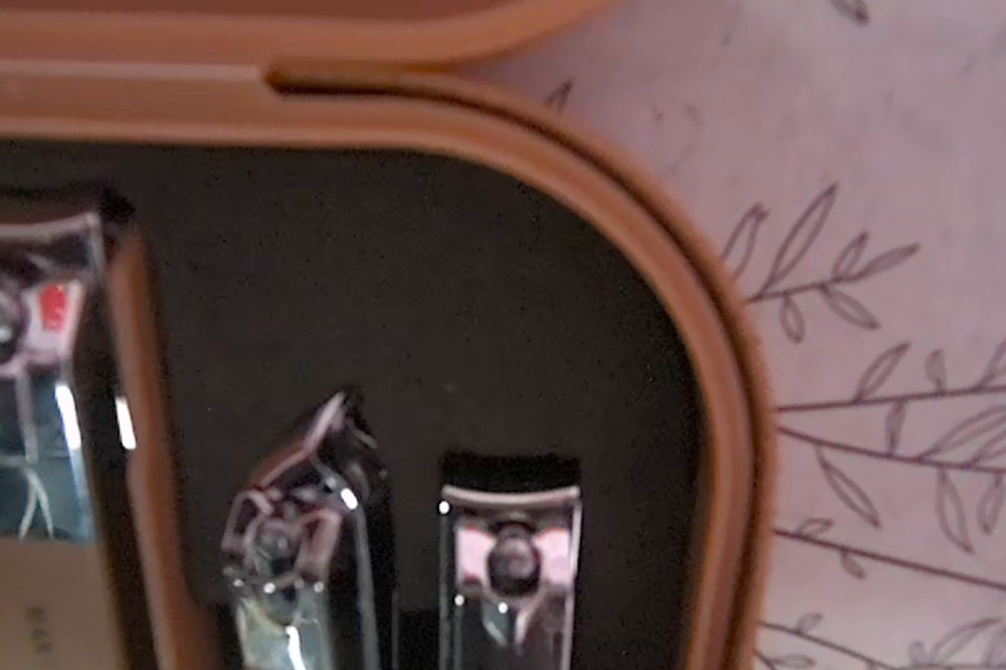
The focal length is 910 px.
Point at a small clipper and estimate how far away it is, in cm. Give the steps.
Location: (305, 549)
Edge pixels: (243, 664), (394, 662)
Apparent span = √((394 - 243)² + (664 - 662)²) = 151 px
True span ≈ 1.4 cm
Depth = focal length × true span / apparent span = 910 × 1.4 / 151 = 8.4 cm
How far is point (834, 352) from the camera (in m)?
0.085
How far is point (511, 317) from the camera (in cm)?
7.5
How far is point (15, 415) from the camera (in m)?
0.071
